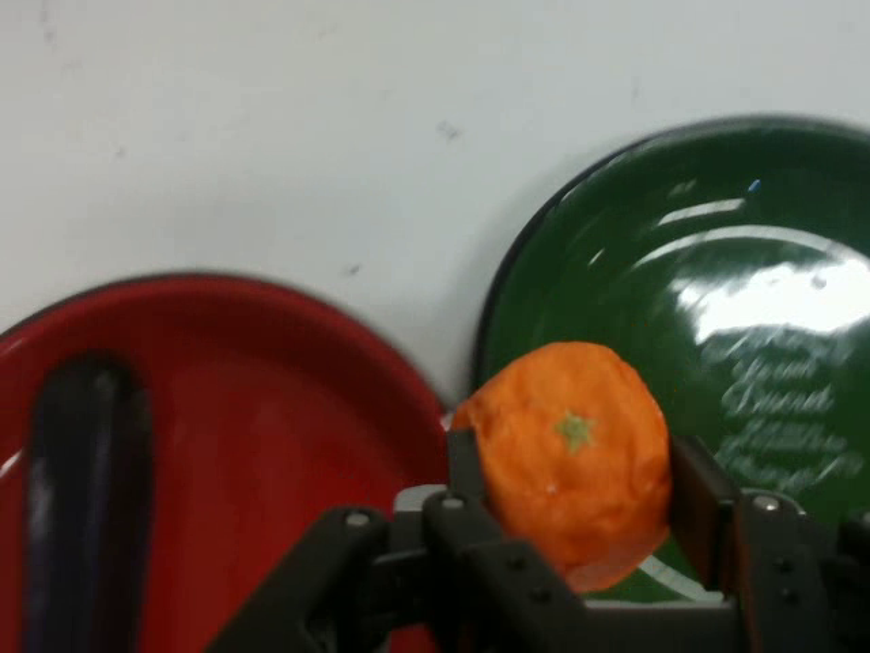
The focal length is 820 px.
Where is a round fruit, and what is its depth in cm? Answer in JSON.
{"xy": [578, 456], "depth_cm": 16.7}
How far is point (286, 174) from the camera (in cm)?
37.5
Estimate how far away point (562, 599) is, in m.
0.102
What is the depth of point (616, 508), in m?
0.164
